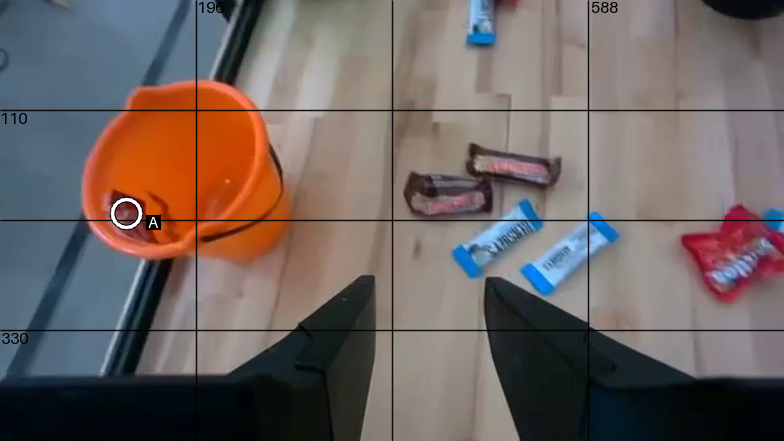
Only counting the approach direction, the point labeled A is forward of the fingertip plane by 0.245 m.
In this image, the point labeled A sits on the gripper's left.
